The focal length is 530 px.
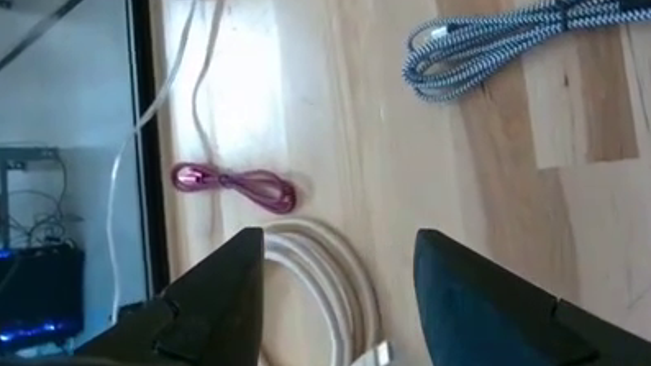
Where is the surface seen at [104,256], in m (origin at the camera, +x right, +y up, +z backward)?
(-1.166, -0.388, -2.722)

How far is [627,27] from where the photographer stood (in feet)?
0.801

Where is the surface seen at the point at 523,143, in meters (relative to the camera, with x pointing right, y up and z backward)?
(0.100, 0.020, -0.277)

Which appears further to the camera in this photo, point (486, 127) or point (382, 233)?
point (382, 233)

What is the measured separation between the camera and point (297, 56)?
38.3cm

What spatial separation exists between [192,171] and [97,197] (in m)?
2.576

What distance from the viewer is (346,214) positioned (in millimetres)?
357

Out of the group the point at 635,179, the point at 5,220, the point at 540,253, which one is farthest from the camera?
the point at 5,220

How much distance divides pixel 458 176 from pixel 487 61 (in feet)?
0.212

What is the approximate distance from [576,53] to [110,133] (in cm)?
273.4

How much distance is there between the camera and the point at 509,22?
26.5 centimetres

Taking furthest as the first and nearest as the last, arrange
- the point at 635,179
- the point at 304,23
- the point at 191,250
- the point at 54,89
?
the point at 54,89 → the point at 191,250 → the point at 304,23 → the point at 635,179

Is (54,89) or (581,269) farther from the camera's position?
(54,89)

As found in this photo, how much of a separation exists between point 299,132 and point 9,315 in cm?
261.7

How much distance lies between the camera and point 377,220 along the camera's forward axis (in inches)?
13.41

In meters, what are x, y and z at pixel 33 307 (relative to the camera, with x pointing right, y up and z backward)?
(-1.431, -0.611, -2.509)

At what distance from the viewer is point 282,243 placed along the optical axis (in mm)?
369

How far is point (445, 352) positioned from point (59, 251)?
2.940 metres

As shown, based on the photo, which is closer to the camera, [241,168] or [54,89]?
[241,168]

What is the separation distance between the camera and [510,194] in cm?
28.3

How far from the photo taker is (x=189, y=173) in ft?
1.514

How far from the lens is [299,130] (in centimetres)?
38.4

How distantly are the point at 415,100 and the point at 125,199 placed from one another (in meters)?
0.336
